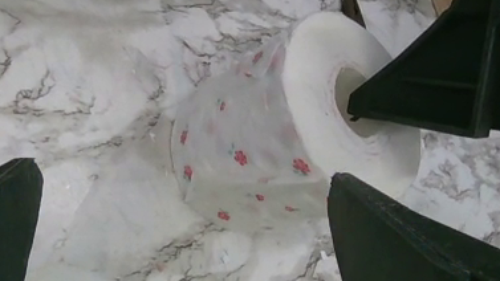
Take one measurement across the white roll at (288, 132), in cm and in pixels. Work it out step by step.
Actual size ≈ 9.9 cm
Edge pixels: (257, 52), (322, 216)
Size in the image = √((322 − 257)² + (216 − 52)²) = 176 px
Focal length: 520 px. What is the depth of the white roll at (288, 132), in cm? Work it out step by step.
Depth = focal length × actual size / size in the image = 520 × 9.9 / 176 = 29.2 cm
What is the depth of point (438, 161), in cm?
52.8
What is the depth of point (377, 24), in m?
0.542
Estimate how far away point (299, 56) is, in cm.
27.1
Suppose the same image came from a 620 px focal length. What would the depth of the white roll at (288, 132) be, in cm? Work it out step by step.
Depth = focal length × actual size / size in the image = 620 × 9.9 / 176 = 34.9 cm
